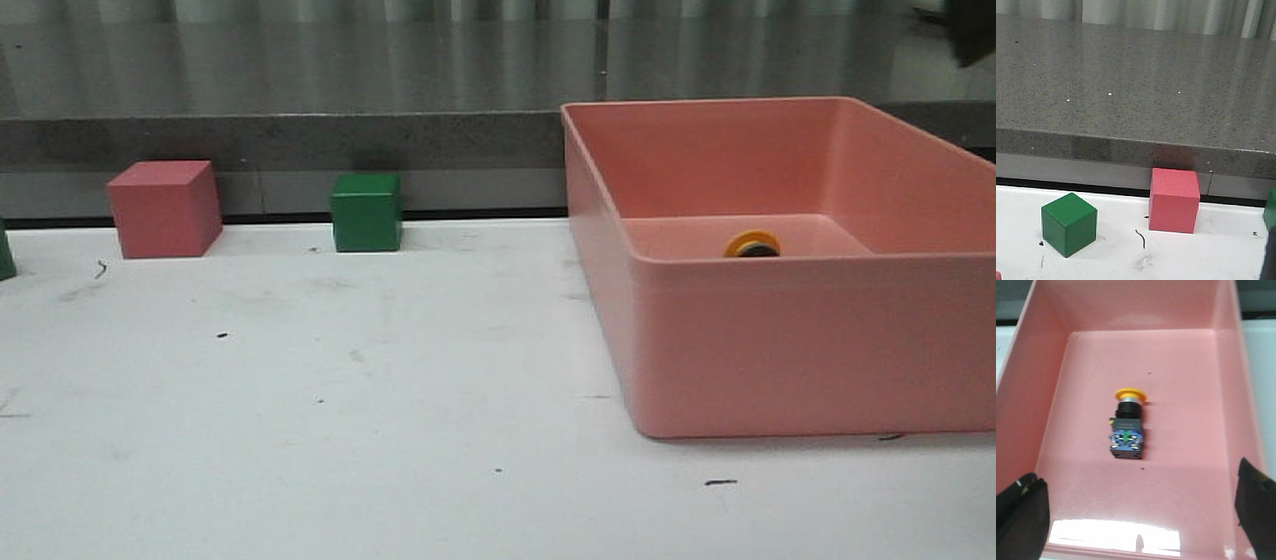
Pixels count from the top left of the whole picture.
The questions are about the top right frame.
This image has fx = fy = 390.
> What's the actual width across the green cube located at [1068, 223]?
0.073m
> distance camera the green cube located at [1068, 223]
0.448m
